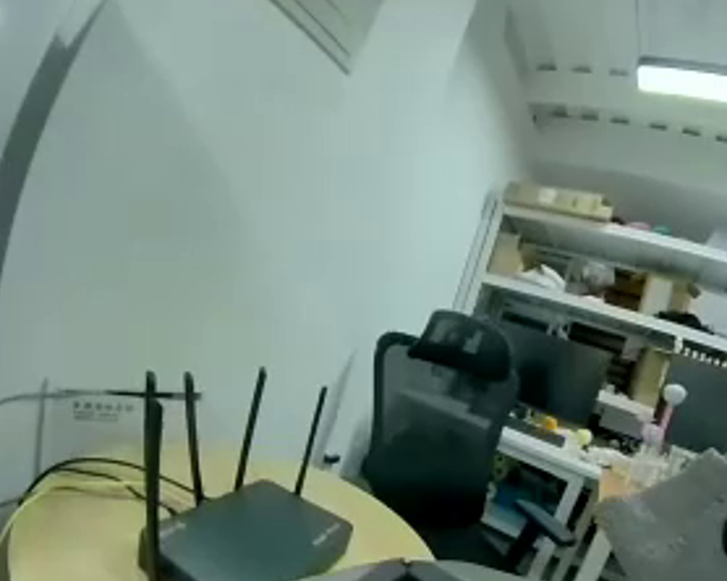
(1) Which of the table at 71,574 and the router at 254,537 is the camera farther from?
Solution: the router
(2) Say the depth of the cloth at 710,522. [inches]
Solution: about 4.7 in
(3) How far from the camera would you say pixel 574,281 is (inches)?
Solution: about 96.5 in
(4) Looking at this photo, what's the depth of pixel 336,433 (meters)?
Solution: about 1.237 m
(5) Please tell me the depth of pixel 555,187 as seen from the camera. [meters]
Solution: about 3.157 m
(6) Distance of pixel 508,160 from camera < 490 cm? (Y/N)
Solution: Y
